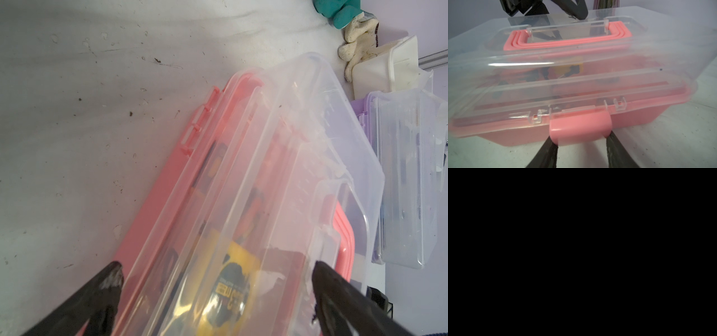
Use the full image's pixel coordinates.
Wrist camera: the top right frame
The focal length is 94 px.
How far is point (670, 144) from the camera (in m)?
0.134
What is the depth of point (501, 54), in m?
0.076
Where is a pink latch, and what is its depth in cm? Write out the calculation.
Location: (580, 127)
Opposite edges: (549, 135), (611, 121)
Size in pixels = sqrt((611 - 549)^2 + (135 - 121)^2) = 64 px
Actual size: about 5.0 cm
Distance from the camera = focal length * actual size / size in pixels = 94 * 5.0 / 64 = 7.3 cm
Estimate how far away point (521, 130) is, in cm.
10.2
